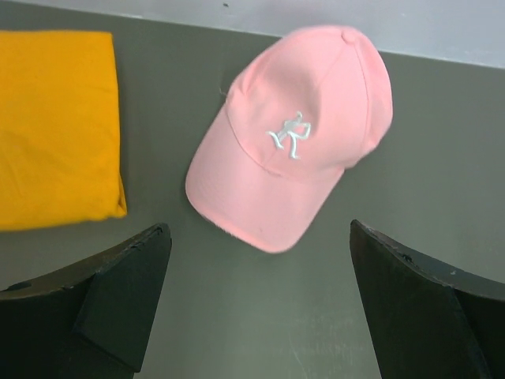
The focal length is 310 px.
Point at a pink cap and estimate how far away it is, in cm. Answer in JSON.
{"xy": [308, 110], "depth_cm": 29.0}
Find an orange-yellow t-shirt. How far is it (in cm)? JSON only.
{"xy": [60, 178], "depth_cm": 28.6}
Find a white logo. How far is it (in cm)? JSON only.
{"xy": [289, 124], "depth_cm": 30.1}
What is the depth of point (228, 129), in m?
0.34
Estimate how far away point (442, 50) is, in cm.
44.6
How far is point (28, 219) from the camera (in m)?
0.28
